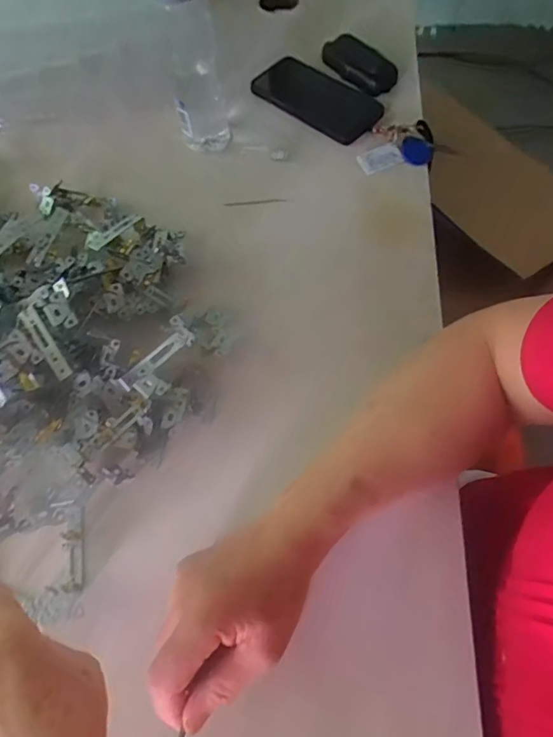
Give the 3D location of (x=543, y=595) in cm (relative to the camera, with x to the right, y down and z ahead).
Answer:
(13.7, 11.7, 24.9)

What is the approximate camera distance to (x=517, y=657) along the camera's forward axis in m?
0.25

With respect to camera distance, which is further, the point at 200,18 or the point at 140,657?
the point at 200,18

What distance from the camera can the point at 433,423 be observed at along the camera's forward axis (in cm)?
36.3

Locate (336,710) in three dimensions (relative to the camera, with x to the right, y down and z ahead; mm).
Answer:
(49, 278, 393)

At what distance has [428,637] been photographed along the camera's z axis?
1.323 feet

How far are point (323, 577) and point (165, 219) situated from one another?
1.419 ft

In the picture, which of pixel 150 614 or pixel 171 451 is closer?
pixel 150 614

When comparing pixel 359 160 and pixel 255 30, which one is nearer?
pixel 359 160

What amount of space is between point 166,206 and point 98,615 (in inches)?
17.03

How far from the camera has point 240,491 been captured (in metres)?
0.42

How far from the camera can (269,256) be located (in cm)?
53.7

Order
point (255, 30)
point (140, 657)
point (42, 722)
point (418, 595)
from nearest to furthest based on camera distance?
point (42, 722) < point (140, 657) < point (418, 595) < point (255, 30)

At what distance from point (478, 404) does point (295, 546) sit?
0.557 feet

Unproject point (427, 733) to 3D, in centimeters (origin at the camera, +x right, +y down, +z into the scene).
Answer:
(11.9, 28.7, 38.0)

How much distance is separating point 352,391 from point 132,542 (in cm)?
22.6

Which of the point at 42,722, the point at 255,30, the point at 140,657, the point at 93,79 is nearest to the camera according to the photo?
the point at 42,722

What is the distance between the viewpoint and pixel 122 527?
41.0cm

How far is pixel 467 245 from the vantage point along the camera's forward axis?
36.01 inches

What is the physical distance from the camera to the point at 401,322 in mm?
528

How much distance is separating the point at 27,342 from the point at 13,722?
27.8cm

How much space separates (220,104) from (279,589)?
0.51 metres

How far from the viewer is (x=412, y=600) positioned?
0.41 m
